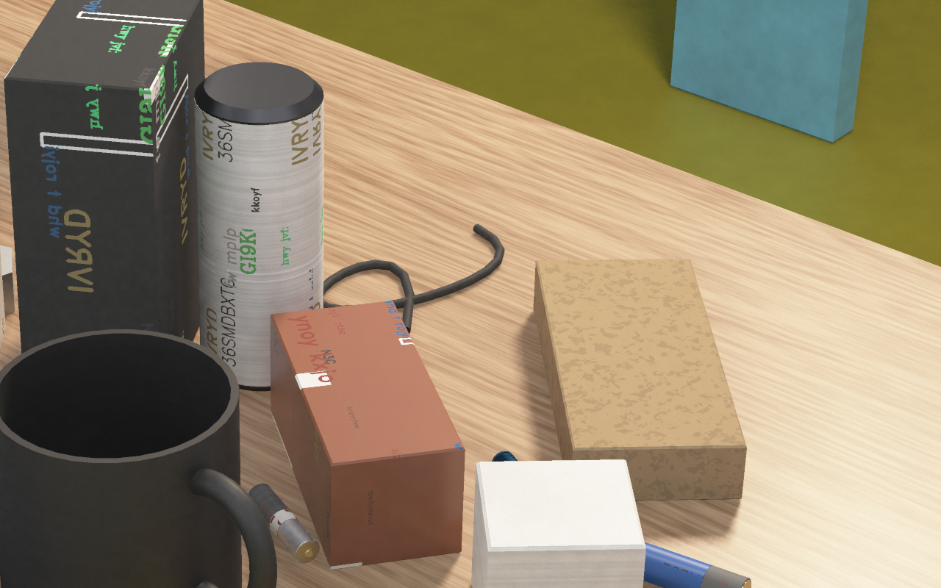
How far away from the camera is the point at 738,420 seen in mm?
1057

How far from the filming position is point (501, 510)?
37.08 inches

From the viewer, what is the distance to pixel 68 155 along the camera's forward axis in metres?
1.034

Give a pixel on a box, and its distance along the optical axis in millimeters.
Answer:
(366, 435), 995 millimeters

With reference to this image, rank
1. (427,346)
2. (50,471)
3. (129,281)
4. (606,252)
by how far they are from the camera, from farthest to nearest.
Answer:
(606,252), (427,346), (129,281), (50,471)

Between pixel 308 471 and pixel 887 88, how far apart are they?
2.659m

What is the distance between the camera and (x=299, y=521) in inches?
39.97

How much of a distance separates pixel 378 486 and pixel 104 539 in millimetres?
117

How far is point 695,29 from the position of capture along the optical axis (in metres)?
3.494

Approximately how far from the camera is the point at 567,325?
111.6 cm

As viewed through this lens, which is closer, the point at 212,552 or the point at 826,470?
the point at 212,552

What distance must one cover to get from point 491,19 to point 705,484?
2.734 metres

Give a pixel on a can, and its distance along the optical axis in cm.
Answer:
(257, 208), 106.2 cm

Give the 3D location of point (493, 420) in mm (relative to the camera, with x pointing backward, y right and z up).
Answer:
(-1097, 10, -54)

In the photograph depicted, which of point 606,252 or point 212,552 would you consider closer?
point 212,552

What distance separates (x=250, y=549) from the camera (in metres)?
0.912

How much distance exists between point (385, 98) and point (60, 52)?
1.125ft

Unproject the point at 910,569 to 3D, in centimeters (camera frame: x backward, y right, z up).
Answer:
(-101.4, 17.2, -10.8)

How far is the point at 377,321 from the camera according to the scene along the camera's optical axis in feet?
3.505
